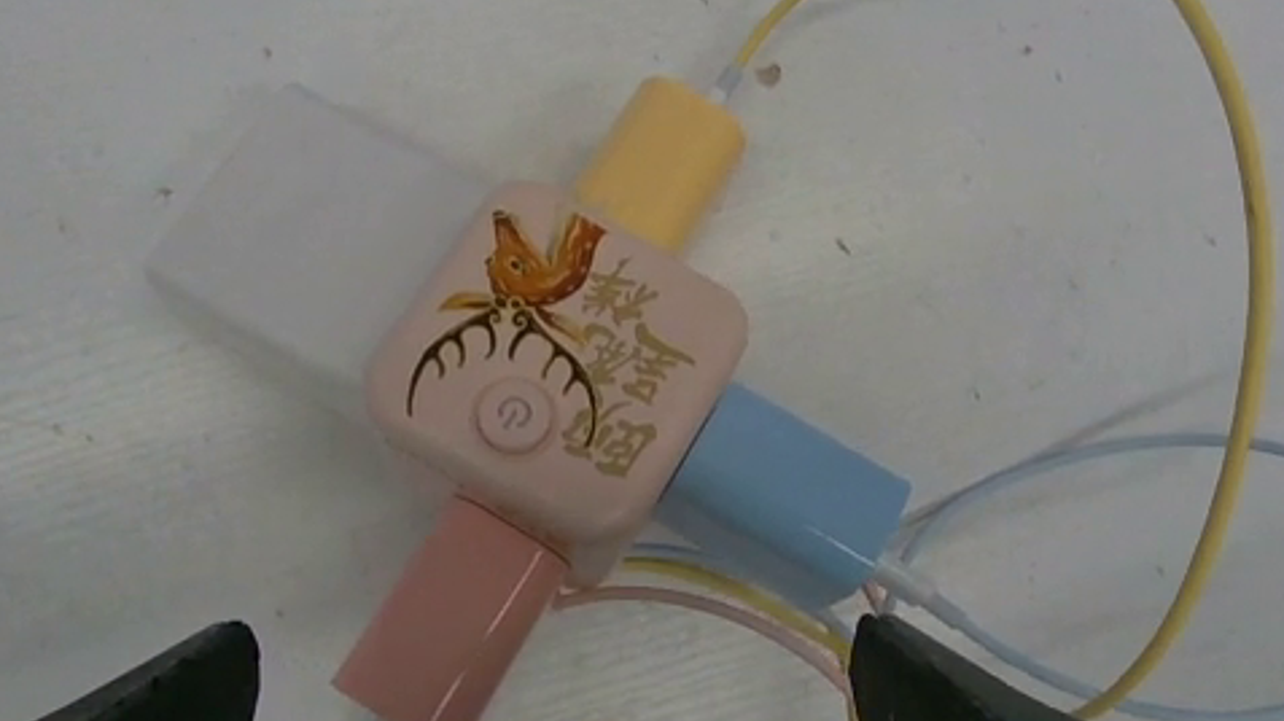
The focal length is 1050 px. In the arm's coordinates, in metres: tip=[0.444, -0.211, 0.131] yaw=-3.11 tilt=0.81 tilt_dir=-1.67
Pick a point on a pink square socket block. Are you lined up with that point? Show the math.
Pink square socket block: at (563, 356)
Where the gripper would land, going straight down: (533, 580)
Offset right in the picture ≈ 0.005 m
Offset up in the picture ≈ 0.041 m
Picture right, in the arm's axes = (cos(yaw), sin(yaw)) = (cos(-3.11), sin(-3.11)) = (-1.000, -0.032)
Picture up, in the arm's axes = (-sin(yaw), cos(yaw)) = (0.032, -1.000)
Move = offset right × picture right + offset up × picture up = 0.005 × (-1.000, -0.032) + 0.041 × (0.032, -1.000) = (-0.004, -0.041) m
Goal = tip + move = (0.444, -0.211) + (-0.004, -0.041) = (0.440, -0.252) m
Length of the move = √((-0.004)² + (-0.041)²) = 0.041 m
Lined up (within 0.02 m)? 0.041 ≥ 0.02, so no
